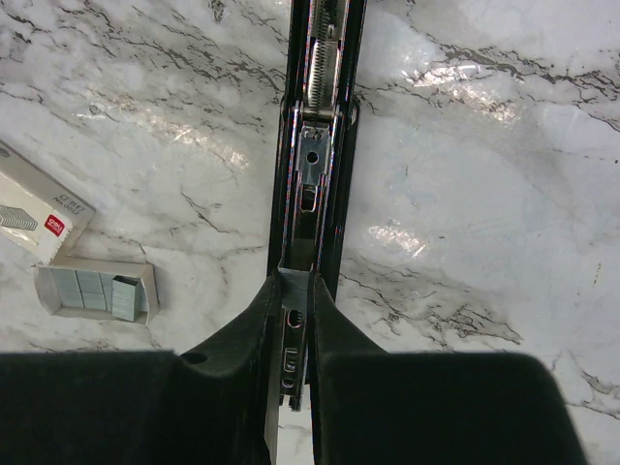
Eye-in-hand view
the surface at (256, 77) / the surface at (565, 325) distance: 0.188m.
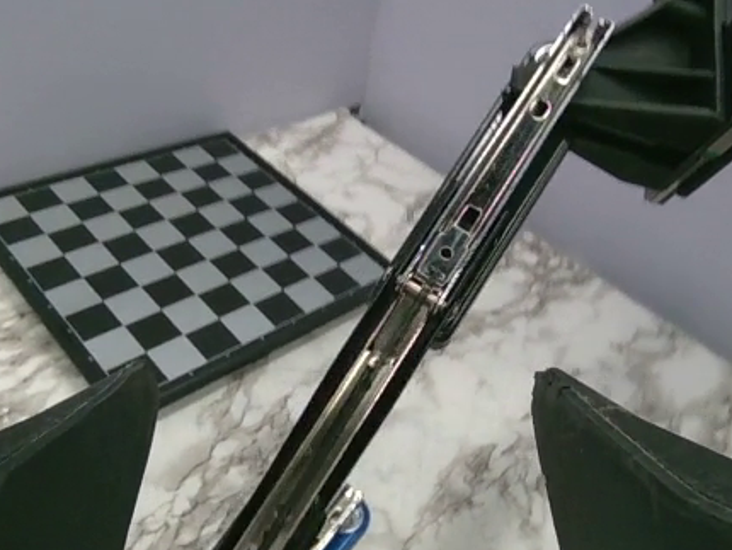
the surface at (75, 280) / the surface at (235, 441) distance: 0.211m.
